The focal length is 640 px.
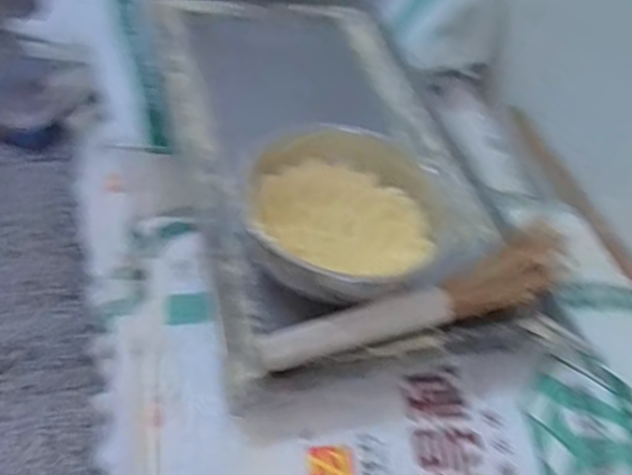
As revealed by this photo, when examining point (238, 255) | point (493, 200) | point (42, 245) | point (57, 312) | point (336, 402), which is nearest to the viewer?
point (336, 402)

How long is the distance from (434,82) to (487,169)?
180 mm

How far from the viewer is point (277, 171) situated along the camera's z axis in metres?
0.83

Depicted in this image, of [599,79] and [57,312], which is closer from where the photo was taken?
[599,79]

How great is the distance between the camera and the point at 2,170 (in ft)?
7.05

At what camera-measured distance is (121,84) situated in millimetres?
1011

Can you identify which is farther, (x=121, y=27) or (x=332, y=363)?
(x=121, y=27)

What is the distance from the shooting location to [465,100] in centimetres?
112.8

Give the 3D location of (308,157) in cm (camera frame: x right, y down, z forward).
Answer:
(-1.0, -10.6, 85.1)

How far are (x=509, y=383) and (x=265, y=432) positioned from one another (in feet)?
0.92

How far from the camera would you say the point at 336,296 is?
0.72 m

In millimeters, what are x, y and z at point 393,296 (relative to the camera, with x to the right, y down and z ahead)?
(87, 67, 728)

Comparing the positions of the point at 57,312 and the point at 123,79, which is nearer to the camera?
the point at 123,79

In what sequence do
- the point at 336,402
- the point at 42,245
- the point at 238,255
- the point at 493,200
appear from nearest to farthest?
1. the point at 336,402
2. the point at 238,255
3. the point at 493,200
4. the point at 42,245

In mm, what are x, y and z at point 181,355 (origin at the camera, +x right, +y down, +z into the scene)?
(-155, 136, 744)

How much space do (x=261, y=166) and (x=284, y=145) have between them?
0.142ft

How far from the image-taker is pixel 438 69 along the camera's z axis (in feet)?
3.71

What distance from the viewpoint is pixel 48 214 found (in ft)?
6.60

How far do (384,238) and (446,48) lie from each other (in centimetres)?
45.9

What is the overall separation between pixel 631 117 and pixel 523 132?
0.25 metres

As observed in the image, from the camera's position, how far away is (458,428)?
67.6 centimetres

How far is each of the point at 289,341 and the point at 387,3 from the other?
0.74m

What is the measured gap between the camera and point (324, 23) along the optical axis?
3.738 feet
